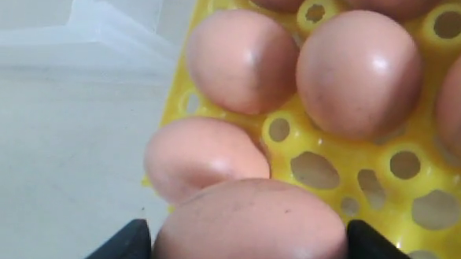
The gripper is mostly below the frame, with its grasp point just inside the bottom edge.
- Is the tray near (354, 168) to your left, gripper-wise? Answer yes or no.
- No
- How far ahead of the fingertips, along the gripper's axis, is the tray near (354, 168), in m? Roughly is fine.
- Approximately 0.03 meters
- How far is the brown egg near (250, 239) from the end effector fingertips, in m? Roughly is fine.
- Approximately 0.03 meters
